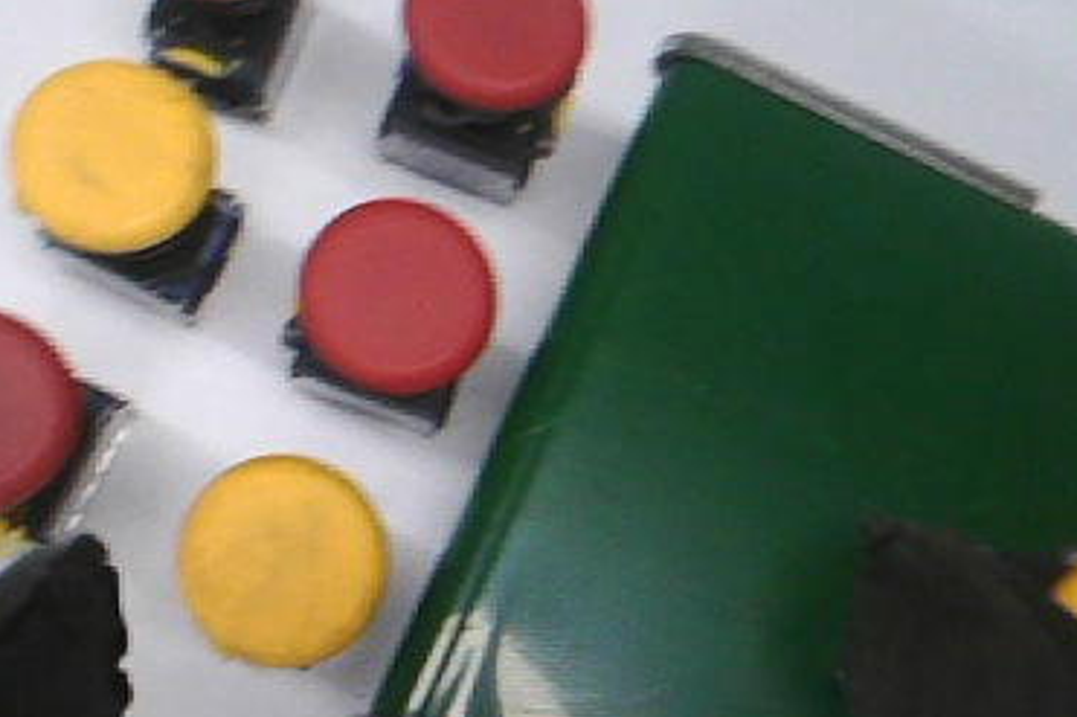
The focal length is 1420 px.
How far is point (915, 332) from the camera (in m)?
0.284
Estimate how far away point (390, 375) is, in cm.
26.3
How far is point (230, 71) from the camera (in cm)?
31.2
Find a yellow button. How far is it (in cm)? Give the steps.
Location: (285, 561)
Opposite edges: (284, 457), (284, 666)
Size in pixels = 666 - 457 = 209 px
Physical size ≈ 3.7 cm
Distance from the camera = focal length × physical size / size in pixels = 1420 × 3.7 / 209 = 25.1 cm
